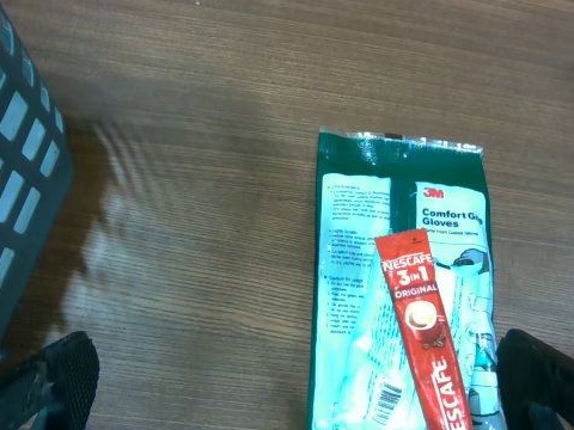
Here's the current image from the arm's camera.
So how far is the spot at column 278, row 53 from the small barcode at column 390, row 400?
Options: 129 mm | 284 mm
284 mm
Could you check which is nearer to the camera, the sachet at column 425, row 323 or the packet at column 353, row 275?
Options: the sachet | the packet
the sachet
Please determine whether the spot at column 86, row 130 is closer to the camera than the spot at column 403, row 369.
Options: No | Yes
No
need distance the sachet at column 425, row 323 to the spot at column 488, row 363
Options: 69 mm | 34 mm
69 mm
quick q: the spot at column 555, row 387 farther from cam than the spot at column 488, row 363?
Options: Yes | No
No
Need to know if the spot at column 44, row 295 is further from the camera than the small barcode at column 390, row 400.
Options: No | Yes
Yes
